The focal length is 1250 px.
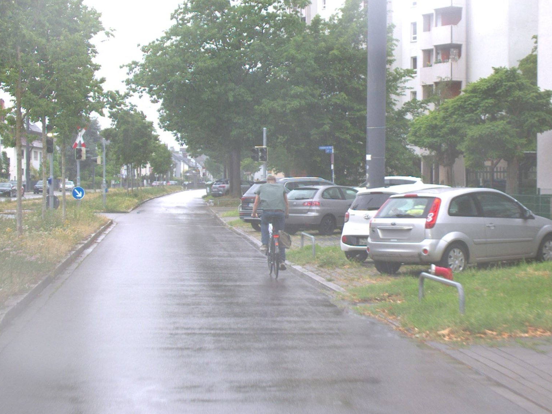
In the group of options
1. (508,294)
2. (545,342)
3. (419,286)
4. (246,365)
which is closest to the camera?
(246,365)

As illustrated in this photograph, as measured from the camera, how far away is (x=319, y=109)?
76.7 m

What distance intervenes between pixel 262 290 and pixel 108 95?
68.2ft

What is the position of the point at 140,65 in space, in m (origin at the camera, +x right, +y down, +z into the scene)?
(-8.70, -8.97, 79.76)

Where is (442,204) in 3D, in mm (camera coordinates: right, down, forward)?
(2684, -42, 20115)

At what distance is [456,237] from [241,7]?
2209 inches

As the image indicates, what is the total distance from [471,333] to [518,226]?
8714mm

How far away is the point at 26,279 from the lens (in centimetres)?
1607

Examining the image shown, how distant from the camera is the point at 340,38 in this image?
7547 centimetres

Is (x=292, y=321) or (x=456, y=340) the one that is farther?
(x=292, y=321)

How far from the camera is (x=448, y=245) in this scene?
19.8 meters

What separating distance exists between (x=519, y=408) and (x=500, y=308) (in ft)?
14.8

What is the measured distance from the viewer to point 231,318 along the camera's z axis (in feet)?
45.9

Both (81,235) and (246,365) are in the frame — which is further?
(81,235)

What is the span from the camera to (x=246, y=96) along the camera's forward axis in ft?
253

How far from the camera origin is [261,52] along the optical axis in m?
73.6

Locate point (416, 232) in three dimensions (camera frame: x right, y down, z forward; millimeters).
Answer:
(2268, 413, 20115)

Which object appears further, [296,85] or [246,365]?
[296,85]

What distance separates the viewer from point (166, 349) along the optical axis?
11.2 metres

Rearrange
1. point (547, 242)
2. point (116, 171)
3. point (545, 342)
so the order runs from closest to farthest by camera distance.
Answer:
point (545, 342) < point (547, 242) < point (116, 171)

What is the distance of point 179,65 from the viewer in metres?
75.5

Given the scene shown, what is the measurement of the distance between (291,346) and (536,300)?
253 inches

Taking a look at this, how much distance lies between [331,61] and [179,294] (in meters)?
61.0
